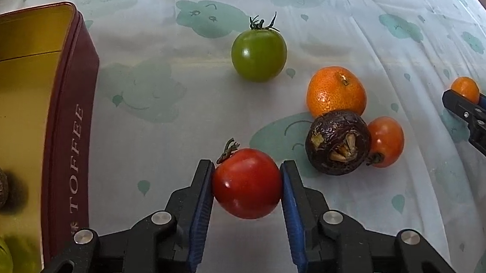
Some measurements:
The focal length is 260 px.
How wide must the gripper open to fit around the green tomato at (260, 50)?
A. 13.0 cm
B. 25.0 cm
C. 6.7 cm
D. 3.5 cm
D.

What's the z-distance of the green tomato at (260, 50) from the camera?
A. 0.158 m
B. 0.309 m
A.

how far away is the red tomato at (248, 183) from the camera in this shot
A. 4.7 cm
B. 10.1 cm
B.

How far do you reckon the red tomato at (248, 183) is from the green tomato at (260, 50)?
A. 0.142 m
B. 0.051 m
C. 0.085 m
C.

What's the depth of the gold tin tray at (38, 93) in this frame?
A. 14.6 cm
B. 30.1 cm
A.

